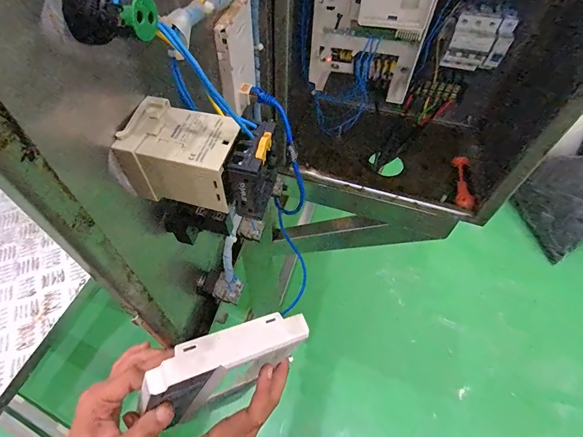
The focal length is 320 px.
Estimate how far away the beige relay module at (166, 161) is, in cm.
21.7
